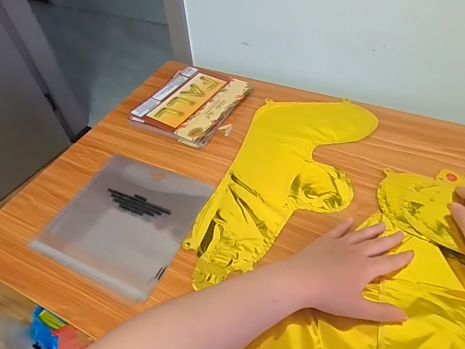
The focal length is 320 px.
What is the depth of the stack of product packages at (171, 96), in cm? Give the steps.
Endpoints: (129, 118), (250, 85)
Physical size ≈ 24.9 cm
Size in pixels = √((250 - 129)² + (118 - 85)²) = 125 px
Distance = focal length × physical size / size in pixels = 320 × 24.9 / 125 = 63.7 cm
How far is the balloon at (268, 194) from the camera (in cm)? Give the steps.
Endpoints: (308, 102), (203, 288)
Physical size ≈ 33.4 cm
Size in pixels = √((308 - 203)² + (288 - 102)²) = 214 px
Distance = focal length × physical size / size in pixels = 320 × 33.4 / 214 = 49.9 cm
